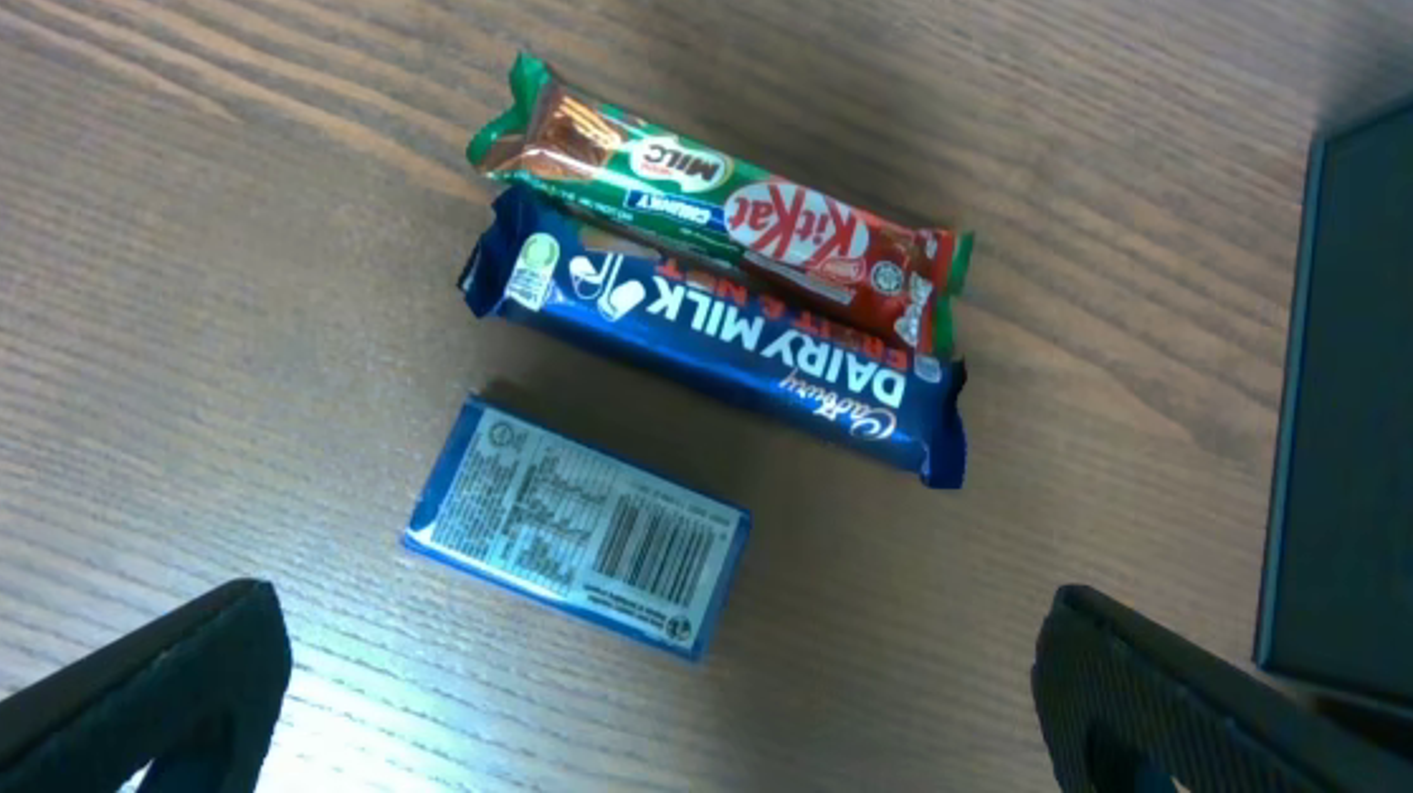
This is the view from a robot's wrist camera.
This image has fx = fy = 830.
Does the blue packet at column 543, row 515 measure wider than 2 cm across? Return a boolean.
True

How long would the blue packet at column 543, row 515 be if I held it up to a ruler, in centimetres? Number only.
7.6

